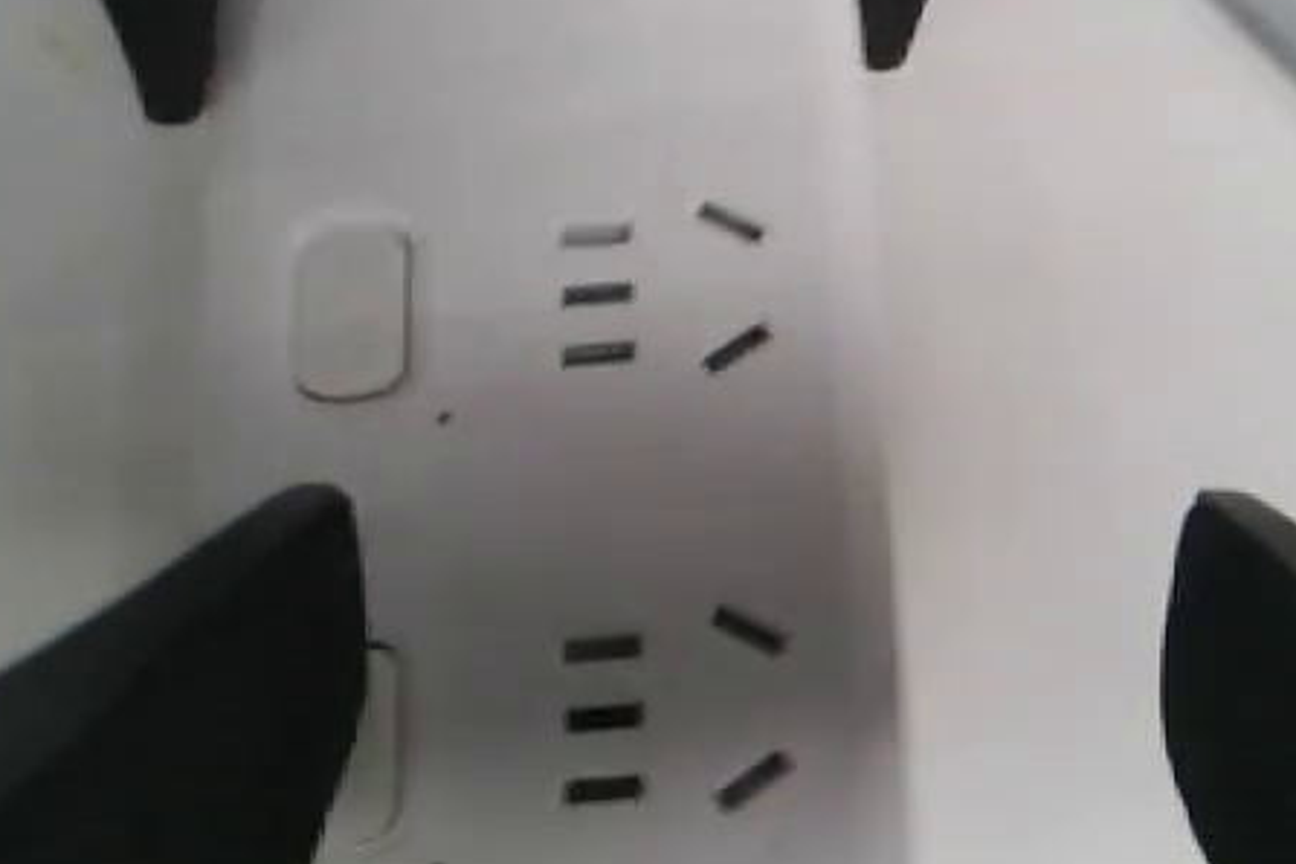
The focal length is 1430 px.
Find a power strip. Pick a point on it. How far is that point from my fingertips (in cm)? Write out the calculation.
Where the fingertips would meet: pixel (767, 671), depth ≈ 12.0 cm
Power strip: pixel (540, 230), depth ≈ 15.0 cm
Forward = object depth − fingertip depth = 15.0 − 12.0 = 3.0 cm
Right of the fingertips ≈ -2.3 cm
Down from the fingertips ≈ -3.8 cm
Total distance = √(forward² + right² + down²) = √(3.0² + (-2.3)² + (-3.8)²) = 5.4 cm
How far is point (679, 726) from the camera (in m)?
0.14
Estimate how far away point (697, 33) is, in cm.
15.6
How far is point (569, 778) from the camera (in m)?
0.14
